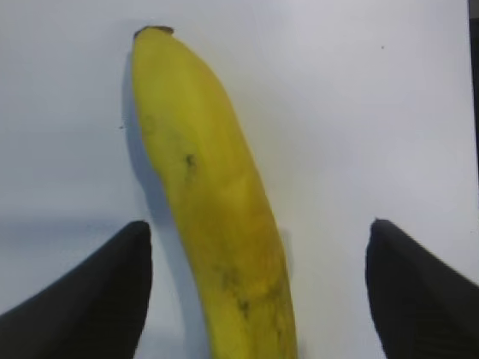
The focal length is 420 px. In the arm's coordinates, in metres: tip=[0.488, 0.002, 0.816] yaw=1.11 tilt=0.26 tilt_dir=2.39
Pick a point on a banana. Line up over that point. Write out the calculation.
Banana: pixel (213, 204)
Going straight down, the gripper lands at: (256, 244)
Offset right in the picture ≈ -0.014 m
Offset up in the picture ≈ 0.013 m
Picture right, in the arm's axes = (cos(yaw), sin(yaw)) = (cos(1.11), sin(1.11)) = (0.445, 0.896)
Picture up, in the arm's axes = (-sin(yaw), cos(yaw)) = (-0.896, 0.445)
Move = offset right × picture right + offset up × picture up = -0.014 × (0.445, 0.896) + 0.013 × (-0.896, 0.445) = (-0.018, -0.007) m
New position = tip + move = (0.488, 0.002) + (-0.018, -0.007) = (0.470, -0.005) m
Distance to move = √((-0.018)² + (-0.007)²) = 0.019 m
Already lined up (within 0.02 m)? 0.019 < 0.02, so yes
